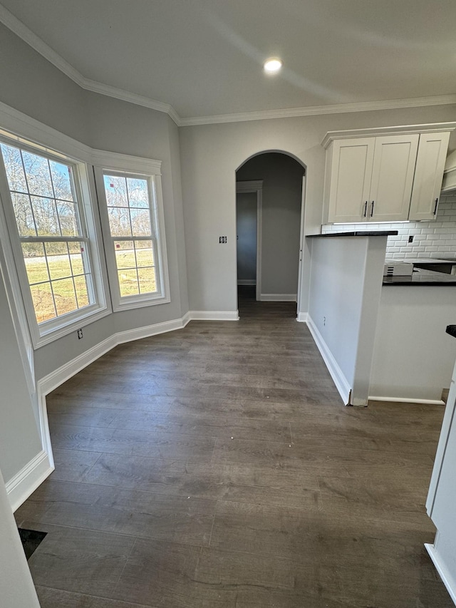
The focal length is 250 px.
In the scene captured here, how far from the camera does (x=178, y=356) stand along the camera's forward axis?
2.82 m

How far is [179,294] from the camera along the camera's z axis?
373cm

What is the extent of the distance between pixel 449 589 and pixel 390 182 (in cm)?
349

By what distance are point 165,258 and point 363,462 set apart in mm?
2994

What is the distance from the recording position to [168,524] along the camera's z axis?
1.16 metres

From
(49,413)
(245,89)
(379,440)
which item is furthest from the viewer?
(245,89)

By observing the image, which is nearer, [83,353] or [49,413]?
[49,413]

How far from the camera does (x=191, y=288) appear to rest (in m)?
4.04

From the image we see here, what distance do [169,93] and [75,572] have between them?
12.9 ft

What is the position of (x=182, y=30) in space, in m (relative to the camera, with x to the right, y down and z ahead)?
(-0.36, -2.18, 2.00)

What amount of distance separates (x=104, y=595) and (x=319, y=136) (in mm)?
4411

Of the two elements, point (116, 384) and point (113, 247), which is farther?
point (113, 247)

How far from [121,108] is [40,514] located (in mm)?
3651

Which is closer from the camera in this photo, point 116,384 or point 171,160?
point 116,384

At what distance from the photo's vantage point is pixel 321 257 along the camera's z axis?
309 cm

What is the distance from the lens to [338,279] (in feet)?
7.70

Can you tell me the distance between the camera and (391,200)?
3084 mm

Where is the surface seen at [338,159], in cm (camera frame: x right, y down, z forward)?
(135, -177, 307)

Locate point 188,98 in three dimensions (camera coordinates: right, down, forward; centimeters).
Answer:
(-47, -244, 298)

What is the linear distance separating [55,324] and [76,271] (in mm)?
606

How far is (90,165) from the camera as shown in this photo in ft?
8.91

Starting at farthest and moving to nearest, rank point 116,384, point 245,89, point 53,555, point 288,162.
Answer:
point 288,162 → point 245,89 → point 116,384 → point 53,555

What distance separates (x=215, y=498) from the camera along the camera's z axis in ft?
4.15
